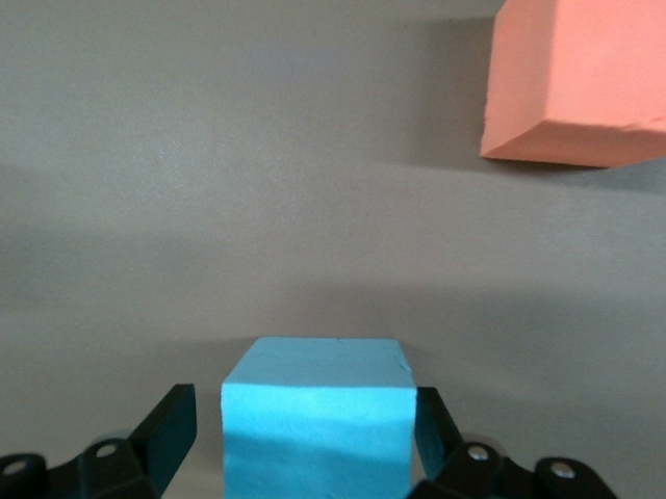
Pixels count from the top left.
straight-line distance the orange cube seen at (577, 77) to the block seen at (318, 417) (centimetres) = 13.1
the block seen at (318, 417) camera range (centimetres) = 12.5
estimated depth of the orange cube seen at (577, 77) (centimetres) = 12.0
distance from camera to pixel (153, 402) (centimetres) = 18.8
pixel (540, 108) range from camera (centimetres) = 12.5
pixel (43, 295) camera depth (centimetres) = 18.8
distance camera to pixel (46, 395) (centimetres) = 19.0
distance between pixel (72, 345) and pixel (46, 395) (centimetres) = 2.8
